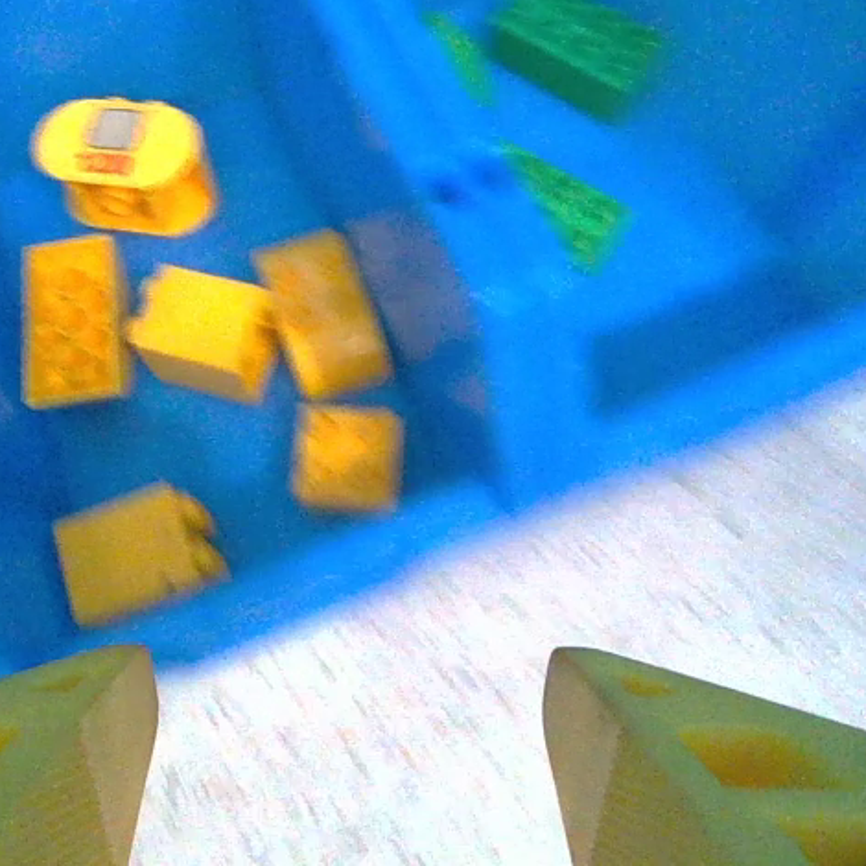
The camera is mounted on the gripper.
If the yellow lego at (330, 332) is dragged toward the yellow block at (76, 360), which side of the yellow lego at (330, 332) leads, left or right?

left

Should a stitched panorama frame go on the right or left edge to reveal more space on the yellow brick at (203, 332)'s side of the gripper?

left

Should a rope on the yellow block at (76, 360) be pulled leftwards to centre it in the frame?

no

